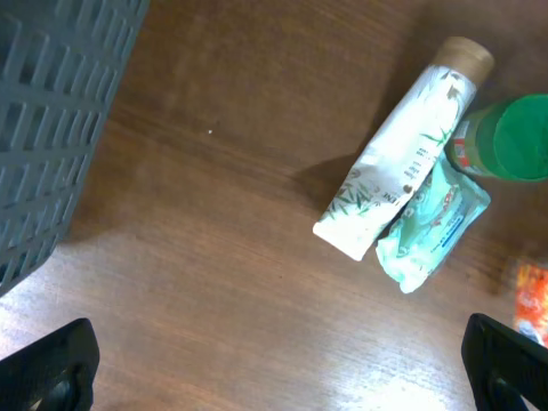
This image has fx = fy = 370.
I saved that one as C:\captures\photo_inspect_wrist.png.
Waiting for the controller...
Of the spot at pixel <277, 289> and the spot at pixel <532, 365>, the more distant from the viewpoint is the spot at pixel <277, 289>.
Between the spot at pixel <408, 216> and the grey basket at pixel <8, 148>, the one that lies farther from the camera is the spot at pixel <408, 216>.
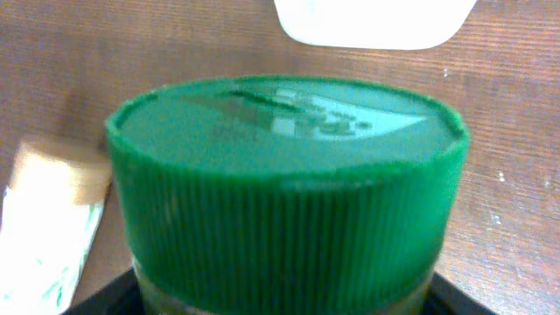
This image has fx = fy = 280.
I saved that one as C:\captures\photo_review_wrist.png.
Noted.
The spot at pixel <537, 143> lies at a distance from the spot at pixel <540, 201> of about 3 centimeters.
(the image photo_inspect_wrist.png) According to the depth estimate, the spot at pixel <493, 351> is 8 centimeters from the camera.
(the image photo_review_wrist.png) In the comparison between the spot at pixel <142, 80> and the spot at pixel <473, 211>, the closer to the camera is the spot at pixel <473, 211>.
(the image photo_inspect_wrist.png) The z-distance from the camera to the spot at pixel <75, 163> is 31 centimeters.
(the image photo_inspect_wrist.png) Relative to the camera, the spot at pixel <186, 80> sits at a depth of 35 centimeters.
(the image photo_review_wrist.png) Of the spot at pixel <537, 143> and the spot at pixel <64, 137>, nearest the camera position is the spot at pixel <537, 143>.
